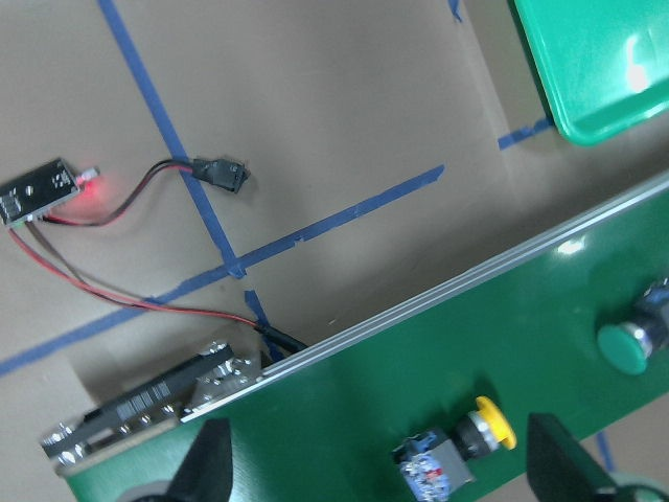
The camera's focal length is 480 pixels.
<question>please estimate depth for the surface at 208,460</question>
<answer>4.8 inches</answer>
<question>At what distance from the camera does the surface at 345,120 appear?</question>
<answer>14.8 inches</answer>
<question>What is the Euclidean distance between the surface at 489,289 and the surface at 55,78?</question>
<answer>13.1 inches</answer>
<question>How far into the scene is the surface at 135,306, counting from the camera?</question>
<answer>14.1 inches</answer>
<question>distance camera the surface at 384,321</question>
<answer>12.8 inches</answer>
